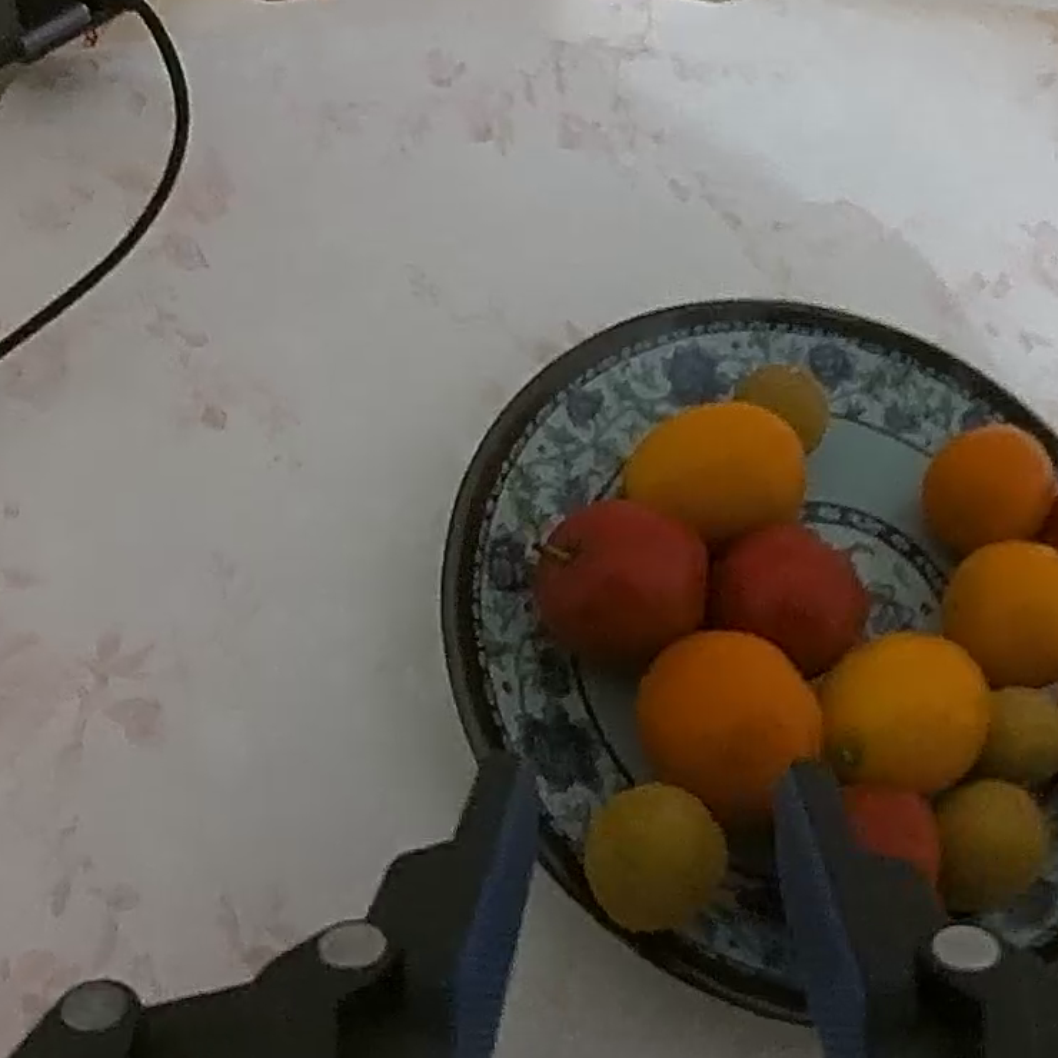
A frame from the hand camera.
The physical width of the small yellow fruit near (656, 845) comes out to 2.3 cm.
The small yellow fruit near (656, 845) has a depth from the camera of 13.0 cm.
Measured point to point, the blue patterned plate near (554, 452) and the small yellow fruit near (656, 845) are 9.5 cm apart.
